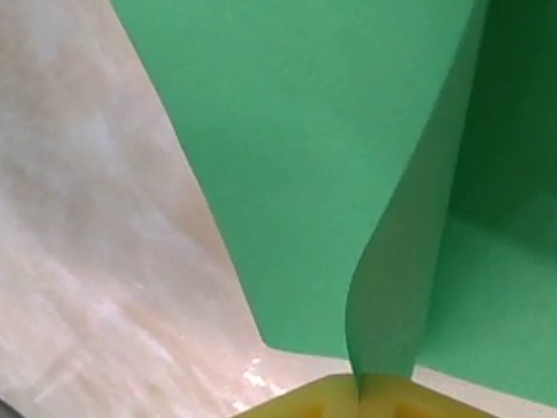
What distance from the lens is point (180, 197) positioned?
0.17m

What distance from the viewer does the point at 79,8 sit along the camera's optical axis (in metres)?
0.16

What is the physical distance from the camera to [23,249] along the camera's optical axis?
264mm

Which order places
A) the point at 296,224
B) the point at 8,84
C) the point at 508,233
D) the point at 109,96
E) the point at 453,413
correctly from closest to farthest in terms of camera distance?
the point at 453,413
the point at 508,233
the point at 296,224
the point at 109,96
the point at 8,84

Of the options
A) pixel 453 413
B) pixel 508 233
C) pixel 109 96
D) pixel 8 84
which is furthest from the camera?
pixel 8 84

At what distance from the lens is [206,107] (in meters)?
0.14

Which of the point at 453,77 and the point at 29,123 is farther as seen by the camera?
the point at 29,123

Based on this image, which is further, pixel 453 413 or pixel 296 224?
pixel 296 224

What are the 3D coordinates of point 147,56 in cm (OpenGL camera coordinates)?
(-2.6, 3.0, -15.0)

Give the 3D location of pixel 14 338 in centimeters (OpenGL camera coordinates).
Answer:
(-10.6, -5.2, -32.4)

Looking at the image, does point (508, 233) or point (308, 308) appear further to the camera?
point (308, 308)

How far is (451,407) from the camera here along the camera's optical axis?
8.1cm

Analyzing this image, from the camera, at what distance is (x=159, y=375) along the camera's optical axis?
9.06 inches

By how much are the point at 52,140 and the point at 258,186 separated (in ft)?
0.27

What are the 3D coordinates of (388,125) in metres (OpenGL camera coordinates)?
(0.016, 0.013, -0.111)

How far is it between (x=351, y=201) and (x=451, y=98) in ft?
0.12

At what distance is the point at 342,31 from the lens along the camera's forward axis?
0.353 ft

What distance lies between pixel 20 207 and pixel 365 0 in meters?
0.17

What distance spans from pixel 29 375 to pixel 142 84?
21.1 cm

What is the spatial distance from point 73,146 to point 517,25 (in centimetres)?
13.7

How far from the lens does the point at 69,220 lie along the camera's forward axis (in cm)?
22.2

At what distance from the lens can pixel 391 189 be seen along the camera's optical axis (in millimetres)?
119

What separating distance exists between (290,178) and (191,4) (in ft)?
0.12
